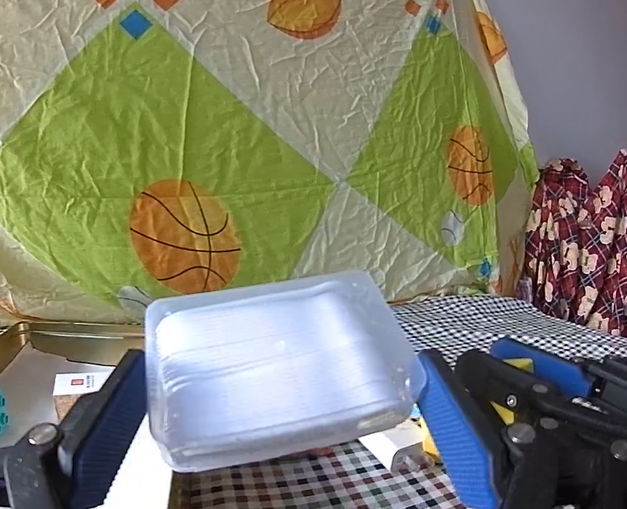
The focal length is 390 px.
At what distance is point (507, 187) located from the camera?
80.8 cm

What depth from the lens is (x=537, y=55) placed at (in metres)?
0.807

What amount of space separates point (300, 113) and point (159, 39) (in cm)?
23.9

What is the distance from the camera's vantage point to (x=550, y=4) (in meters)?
0.820

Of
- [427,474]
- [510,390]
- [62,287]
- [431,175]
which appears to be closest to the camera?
[510,390]

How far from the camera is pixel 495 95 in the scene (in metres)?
0.764

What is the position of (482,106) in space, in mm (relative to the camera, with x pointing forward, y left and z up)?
(739, -369, 314)

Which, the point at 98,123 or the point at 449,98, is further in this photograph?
the point at 449,98

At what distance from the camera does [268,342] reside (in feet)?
0.379

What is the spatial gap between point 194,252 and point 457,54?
0.650m

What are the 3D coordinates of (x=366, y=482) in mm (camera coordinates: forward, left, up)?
(220, -37, -147)

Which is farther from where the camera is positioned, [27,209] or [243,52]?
[243,52]

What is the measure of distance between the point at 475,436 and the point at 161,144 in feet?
1.649

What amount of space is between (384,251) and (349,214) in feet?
0.306

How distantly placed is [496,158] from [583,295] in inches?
15.57

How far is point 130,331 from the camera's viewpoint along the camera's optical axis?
0.361 metres

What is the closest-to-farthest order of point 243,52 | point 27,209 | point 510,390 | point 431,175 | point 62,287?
point 510,390, point 27,209, point 62,287, point 243,52, point 431,175

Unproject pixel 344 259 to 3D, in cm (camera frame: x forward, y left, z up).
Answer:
(61.8, -5.0, -0.8)

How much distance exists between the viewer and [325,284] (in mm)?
132

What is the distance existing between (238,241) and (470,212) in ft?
1.503

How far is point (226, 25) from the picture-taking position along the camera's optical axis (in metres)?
0.496

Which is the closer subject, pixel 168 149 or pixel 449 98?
pixel 168 149

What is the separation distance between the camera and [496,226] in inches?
29.22
